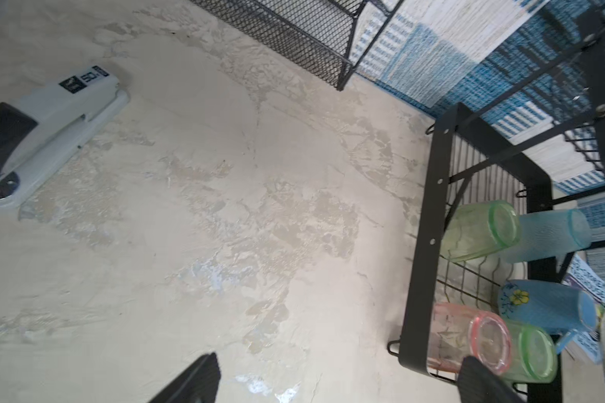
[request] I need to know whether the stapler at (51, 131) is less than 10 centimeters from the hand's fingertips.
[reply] no
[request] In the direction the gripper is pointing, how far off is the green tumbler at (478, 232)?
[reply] approx. 25.2 centimeters
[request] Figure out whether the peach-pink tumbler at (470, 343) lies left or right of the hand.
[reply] right
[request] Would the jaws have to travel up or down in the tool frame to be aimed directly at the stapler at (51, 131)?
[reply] up
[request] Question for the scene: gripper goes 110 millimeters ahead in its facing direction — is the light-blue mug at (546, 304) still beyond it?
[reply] yes
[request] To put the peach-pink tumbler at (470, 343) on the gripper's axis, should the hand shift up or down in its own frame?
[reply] down
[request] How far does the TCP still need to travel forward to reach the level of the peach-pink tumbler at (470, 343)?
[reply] approx. 13.4 centimeters
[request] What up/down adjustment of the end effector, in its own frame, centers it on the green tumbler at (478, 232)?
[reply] down: 8.3 centimeters
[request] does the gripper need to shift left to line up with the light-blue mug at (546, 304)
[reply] no
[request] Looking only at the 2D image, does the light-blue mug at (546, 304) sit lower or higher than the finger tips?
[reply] higher
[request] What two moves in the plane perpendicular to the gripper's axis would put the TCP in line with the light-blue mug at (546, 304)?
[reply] right: 31.3 centimeters, then down: 19.0 centimeters
